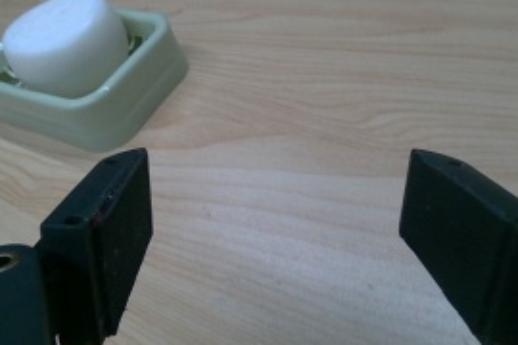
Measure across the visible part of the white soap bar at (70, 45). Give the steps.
True span ≈ 6.5 cm
Endpoints: (15, 76), (119, 18)
Span in pixels = √((119 - 15)² + (76 - 18)²) = 119 px
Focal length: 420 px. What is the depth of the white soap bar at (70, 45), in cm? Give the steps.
Distance from the camera = focal length · true span / span in pixels = 420 · 6.5 / 119 = 22.9 cm
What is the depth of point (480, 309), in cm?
7.3
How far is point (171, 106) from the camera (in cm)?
24.1
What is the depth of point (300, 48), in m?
0.25
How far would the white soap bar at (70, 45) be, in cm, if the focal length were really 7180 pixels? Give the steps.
Distance from the camera = focal length · true span / span in pixels = 7180 · 6.5 / 119 = 392.2 cm
